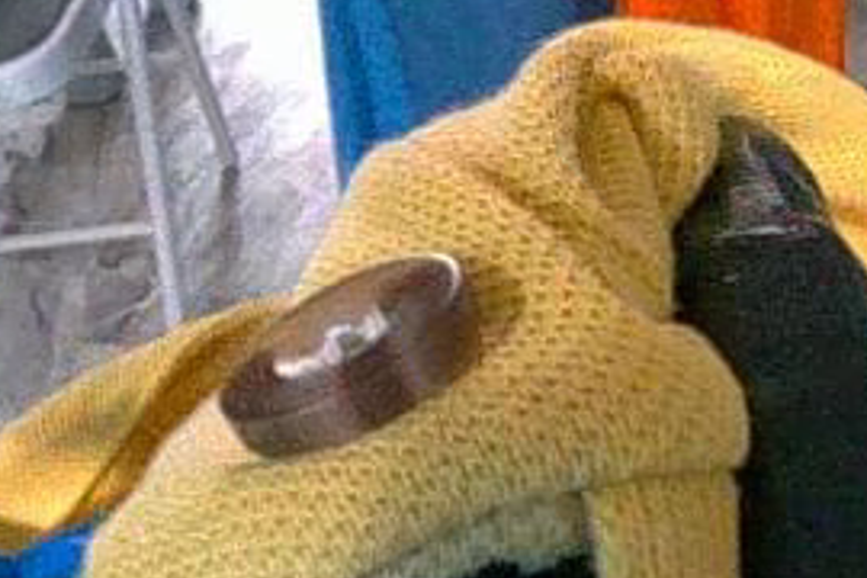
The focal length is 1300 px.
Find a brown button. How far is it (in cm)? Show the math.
Position in the image: (386, 338)
Edges: (228, 419), (469, 299)
Size in pixels = √((469 - 228)² + (419 - 299)²) = 269 px
True size ≈ 1.3 cm
Depth = focal length · true size / size in pixels = 1300 · 1.3 / 269 = 6.3 cm
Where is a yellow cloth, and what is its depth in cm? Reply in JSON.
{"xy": [592, 435], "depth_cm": 5.9}
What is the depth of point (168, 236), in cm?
114.0
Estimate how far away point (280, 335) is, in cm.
6.4
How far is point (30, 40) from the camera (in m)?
1.021
